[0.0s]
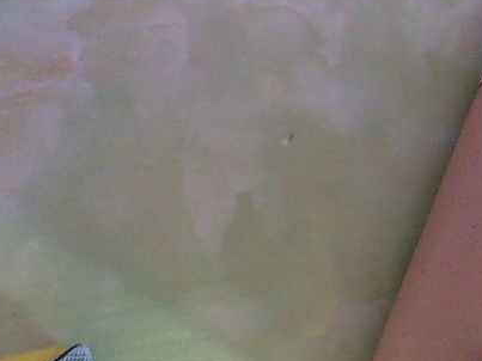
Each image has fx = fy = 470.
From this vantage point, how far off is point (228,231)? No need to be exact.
I'd estimate 10 cm.
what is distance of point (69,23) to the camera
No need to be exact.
Its depth is about 9 cm.
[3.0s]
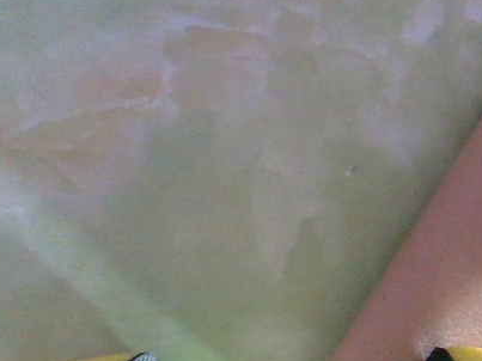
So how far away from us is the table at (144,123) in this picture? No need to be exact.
Looks like 9 cm.
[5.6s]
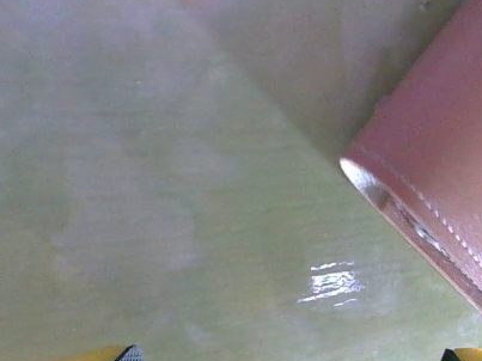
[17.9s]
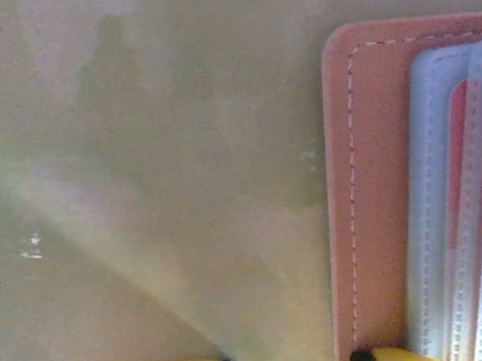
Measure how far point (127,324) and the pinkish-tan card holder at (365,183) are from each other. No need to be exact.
Straight line: 4 cm.
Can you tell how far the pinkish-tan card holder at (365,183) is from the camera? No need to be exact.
7 cm, roughly.
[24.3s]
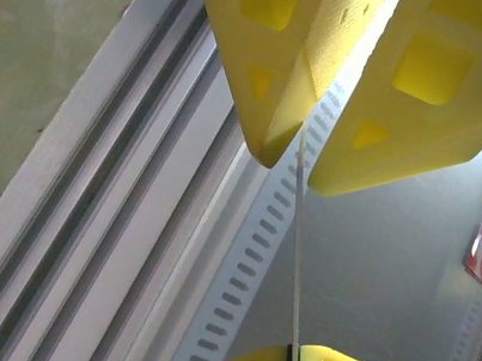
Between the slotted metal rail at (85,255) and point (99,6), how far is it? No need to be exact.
Around 13 cm.
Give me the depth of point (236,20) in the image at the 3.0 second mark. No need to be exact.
The depth is 10 cm.
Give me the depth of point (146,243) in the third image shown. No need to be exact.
Estimated at 10 cm.
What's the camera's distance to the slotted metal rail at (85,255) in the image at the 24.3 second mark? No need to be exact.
It's about 25 cm away.
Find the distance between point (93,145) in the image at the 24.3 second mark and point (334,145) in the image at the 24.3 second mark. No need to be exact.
It's about 19 cm.
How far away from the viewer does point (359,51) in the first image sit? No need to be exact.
About 10 cm.
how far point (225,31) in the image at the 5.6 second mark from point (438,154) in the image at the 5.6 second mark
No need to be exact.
I get 5 cm.
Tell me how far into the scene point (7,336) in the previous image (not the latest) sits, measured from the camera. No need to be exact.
Looks like 8 cm.
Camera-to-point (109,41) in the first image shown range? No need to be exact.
Estimated at 9 cm.
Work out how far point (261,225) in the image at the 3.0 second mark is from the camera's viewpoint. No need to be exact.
The depth is 10 cm.
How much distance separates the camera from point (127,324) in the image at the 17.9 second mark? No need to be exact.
That's 8 cm.
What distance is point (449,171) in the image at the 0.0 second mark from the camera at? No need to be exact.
That's 10 cm.
